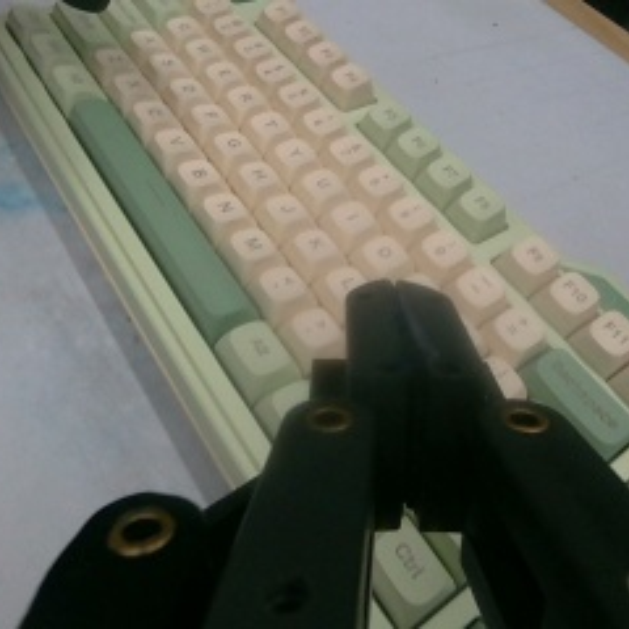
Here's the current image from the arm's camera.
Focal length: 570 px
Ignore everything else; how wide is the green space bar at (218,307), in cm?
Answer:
1.7 centimeters
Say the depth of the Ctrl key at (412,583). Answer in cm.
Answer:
Estimated at 13.6 centimeters.
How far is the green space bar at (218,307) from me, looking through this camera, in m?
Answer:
Around 0.172 meters.
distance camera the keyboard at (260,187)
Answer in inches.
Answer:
8.0 inches or so.
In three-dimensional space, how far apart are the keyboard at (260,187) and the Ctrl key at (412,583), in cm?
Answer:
About 13.7 centimeters apart.
